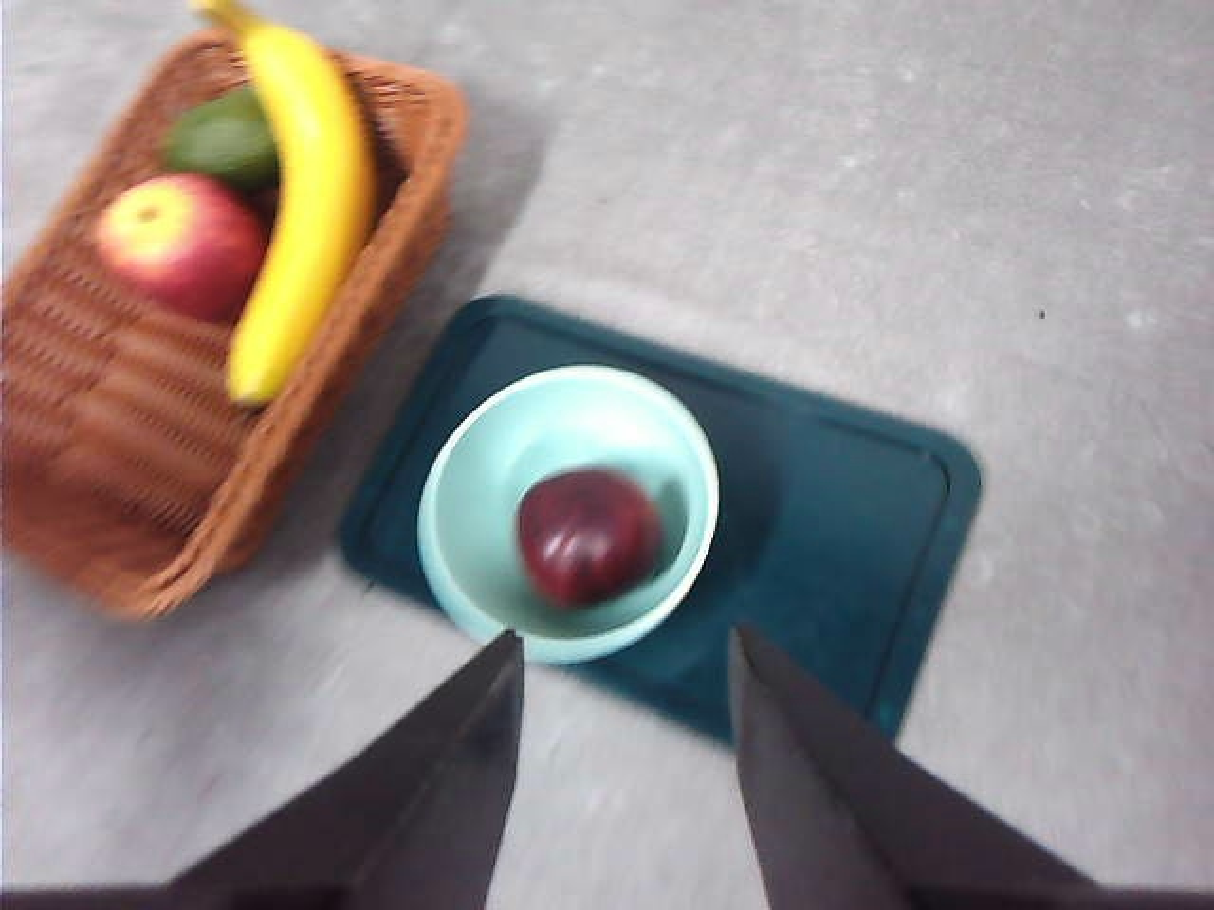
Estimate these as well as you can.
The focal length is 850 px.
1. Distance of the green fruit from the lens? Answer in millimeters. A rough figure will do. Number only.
438
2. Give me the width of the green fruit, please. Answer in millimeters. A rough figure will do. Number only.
59
